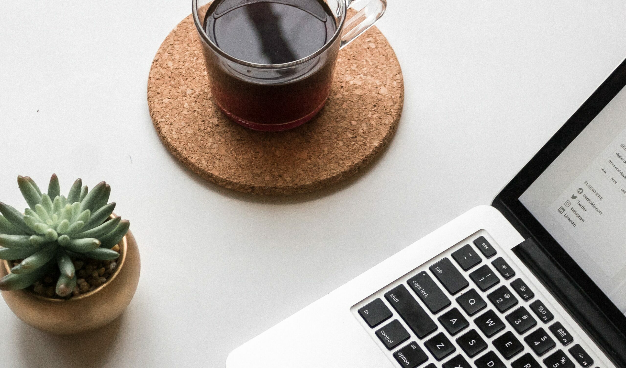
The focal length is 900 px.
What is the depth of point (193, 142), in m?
0.668
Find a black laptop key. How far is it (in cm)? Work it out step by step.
Position in the image: (410, 311)
Edges: (391, 289), (429, 333)
Span in the image = √((429 - 391)² + (333 - 289)²) = 58 px
Real span ≈ 3.9 cm
Distance from the camera = focal length × real span / span in the image = 900 × 3.9 / 58 = 60.5 cm
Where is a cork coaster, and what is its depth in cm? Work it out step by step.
Position in the image: (281, 151)
Edges: (153, 120), (397, 120)
Span in the image = 397 - 153 = 244 px
Real span ≈ 18.4 cm
Distance from the camera = focal length × real span / span in the image = 900 × 18.4 / 244 = 67.9 cm
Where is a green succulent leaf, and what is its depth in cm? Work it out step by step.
Position in the image: (36, 259)
Edges: (13, 273), (58, 247)
Span in the image = √((58 - 13)² + (273 - 247)²) = 52 px
Real span ≈ 3.0 cm
Distance from the camera = focal length × real span / span in the image = 900 × 3.0 / 52 = 51.9 cm
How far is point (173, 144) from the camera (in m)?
0.665
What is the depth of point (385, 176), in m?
0.679
